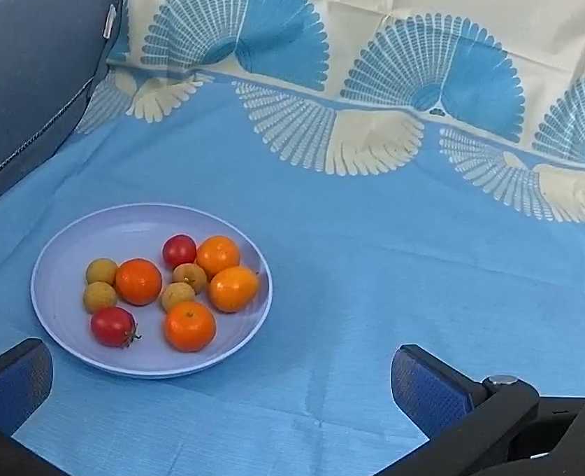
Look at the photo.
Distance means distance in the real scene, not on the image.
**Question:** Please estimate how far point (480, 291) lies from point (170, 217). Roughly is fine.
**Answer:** Approximately 303 millimeters

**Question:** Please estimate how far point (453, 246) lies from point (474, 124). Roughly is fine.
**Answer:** Approximately 253 millimeters

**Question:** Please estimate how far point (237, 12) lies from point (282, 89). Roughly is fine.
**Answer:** Approximately 121 millimeters

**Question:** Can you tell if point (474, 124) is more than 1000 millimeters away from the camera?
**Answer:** No

